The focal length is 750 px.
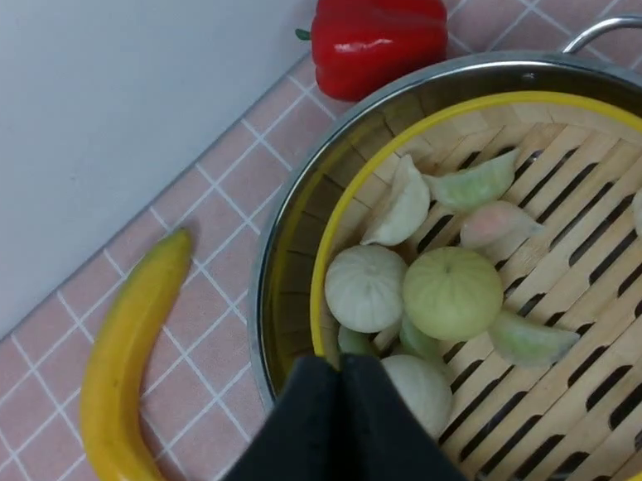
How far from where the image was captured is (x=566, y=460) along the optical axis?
1.223 feet

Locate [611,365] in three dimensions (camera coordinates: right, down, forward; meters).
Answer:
(0.145, 0.062, 0.376)

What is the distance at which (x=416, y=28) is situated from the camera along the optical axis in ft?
1.404

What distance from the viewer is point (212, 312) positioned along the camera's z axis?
51.1cm

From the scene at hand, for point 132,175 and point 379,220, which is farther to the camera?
point 132,175

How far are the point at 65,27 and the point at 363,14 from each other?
165 mm

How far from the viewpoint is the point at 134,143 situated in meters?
0.468

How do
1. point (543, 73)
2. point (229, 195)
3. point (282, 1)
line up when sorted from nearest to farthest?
point (543, 73)
point (282, 1)
point (229, 195)

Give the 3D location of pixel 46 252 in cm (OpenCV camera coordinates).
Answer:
(-18.0, 0.8, 49.4)

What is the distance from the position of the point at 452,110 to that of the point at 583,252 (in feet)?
0.352

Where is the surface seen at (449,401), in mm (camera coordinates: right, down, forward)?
(67, 84, 391)

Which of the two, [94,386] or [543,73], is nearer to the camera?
[543,73]

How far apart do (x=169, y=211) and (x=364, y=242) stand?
182mm

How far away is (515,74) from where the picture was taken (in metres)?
0.383

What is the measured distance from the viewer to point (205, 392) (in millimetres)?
500

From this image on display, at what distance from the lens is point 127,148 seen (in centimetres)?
46.6

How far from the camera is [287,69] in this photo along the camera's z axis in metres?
0.518

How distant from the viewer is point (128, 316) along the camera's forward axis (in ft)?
1.625

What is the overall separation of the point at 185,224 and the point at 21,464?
0.208 meters

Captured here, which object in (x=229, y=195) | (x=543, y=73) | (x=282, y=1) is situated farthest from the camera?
(x=229, y=195)

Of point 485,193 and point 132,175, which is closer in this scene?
point 485,193

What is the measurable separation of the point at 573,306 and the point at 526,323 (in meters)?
0.027

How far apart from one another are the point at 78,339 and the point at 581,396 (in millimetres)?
349
